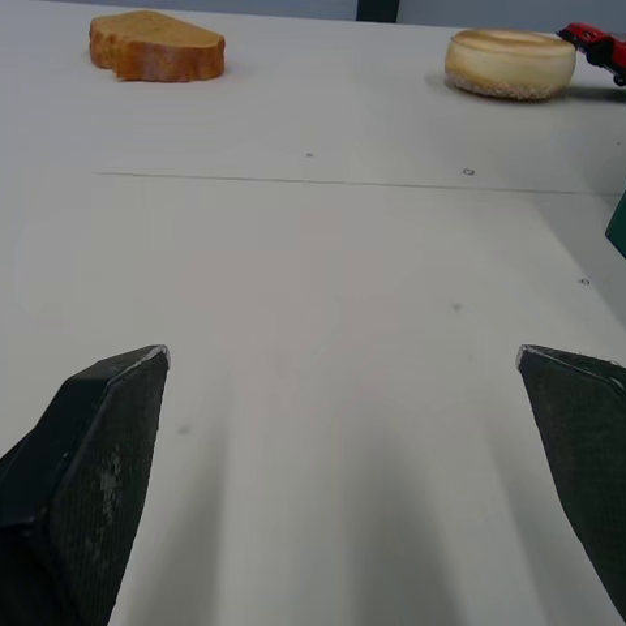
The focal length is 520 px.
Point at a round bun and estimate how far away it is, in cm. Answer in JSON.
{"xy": [498, 64], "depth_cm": 35.6}
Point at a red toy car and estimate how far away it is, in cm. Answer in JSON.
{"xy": [617, 52], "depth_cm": 36.6}
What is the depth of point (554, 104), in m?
0.377
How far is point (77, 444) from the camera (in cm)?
6.3
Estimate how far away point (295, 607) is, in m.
0.107
